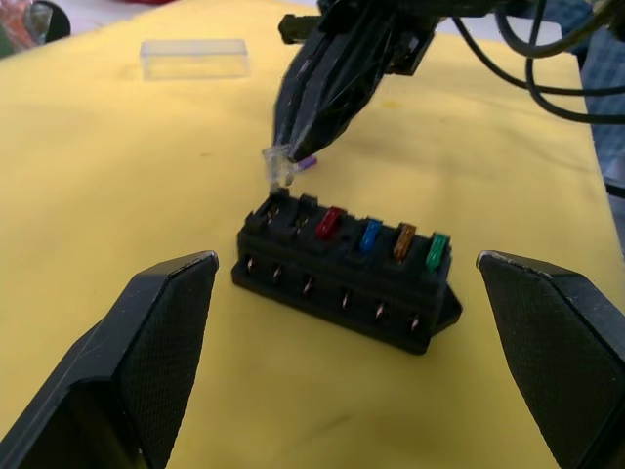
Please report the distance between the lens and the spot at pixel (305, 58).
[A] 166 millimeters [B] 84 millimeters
A

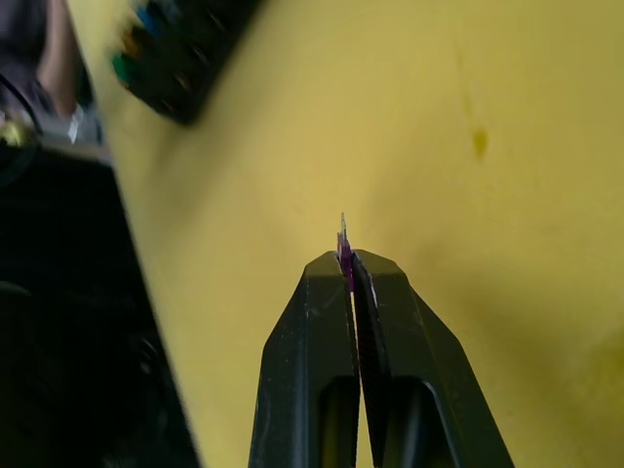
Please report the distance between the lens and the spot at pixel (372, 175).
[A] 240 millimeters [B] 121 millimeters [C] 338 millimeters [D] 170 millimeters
B

